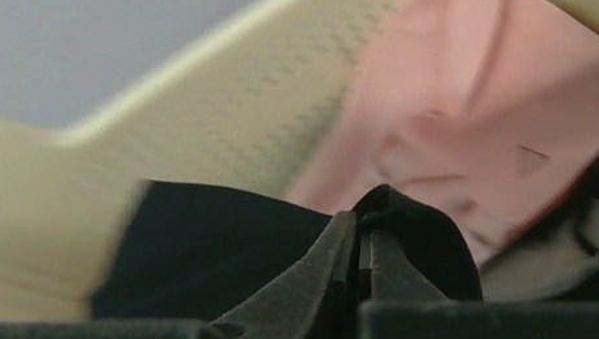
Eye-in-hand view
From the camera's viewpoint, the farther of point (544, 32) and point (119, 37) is point (119, 37).
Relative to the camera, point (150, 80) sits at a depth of 27.8 cm.
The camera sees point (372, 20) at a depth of 28.4 cm.
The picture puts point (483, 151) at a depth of 27.9 cm.
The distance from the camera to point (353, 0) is 27.2 cm.
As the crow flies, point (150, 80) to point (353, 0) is 10.3 cm.
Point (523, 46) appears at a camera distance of 26.9 cm.
